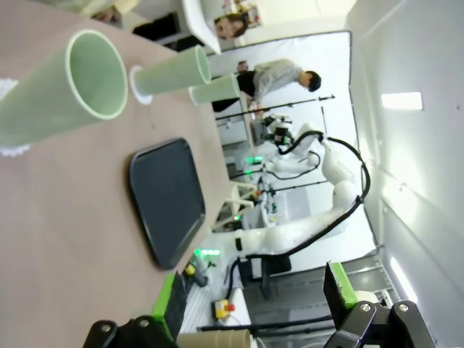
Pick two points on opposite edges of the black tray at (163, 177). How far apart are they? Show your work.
Actual span: about 26.7 cm
Edge pixels: (154, 146), (183, 254)
Apparent span = sqrt((183 - 154)^2 + (254 - 146)^2) = 112 px
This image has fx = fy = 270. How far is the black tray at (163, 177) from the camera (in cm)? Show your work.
Distance from the camera = focal length * actual span / apparent span = 270 * 26.7 / 112 = 64.4 cm
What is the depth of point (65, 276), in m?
0.291
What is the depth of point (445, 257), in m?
2.087
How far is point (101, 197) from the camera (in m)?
0.402
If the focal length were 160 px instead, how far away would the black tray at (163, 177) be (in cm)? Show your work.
Distance from the camera = focal length * actual span / apparent span = 160 * 26.7 / 112 = 38.1 cm
